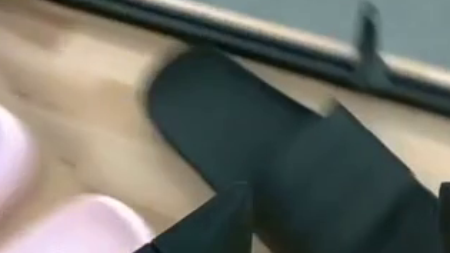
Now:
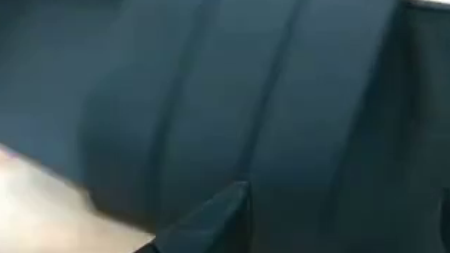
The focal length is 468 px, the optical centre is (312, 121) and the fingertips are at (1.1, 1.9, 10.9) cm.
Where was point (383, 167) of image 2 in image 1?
[377, 247]
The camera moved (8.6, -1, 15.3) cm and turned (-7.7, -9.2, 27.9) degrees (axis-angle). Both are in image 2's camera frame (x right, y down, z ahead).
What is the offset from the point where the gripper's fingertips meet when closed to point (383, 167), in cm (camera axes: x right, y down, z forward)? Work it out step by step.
Same point in image 1: (377, 247)
Lens distortion: small
With the camera's turn undone = (377, 247) rotated by (7.7, 9.2, -27.9) degrees = (489, 124)
Disparity in x = 489 - 383 = 106 px
Pixels from centre = 489 - 312 = 177 px
Depth = (focal length * move right - pixels from centre * move ahead) / disparity = (468 * 8.6 - 177 * 15.3) / 106 = (4024.8 - 2708.1) / 106 = 1316.7 / 106 = 12.4 cm
Right of the camera = (x - centre x) * depth / focal length = (383 - 312) * 12.4 / 468 = 1.9 cm
Down from the camera = (y - centre y) * depth / focal length = (167 - 121) * 12.4 / 468 = 1.2 cm
Offset = (right, down, depth) - fingertips = (1.9, 1.2, 12.4) - (1.1, 1.9, 10.9) = (0.8, -0.7, 1.5) cm
Between the fingers? no
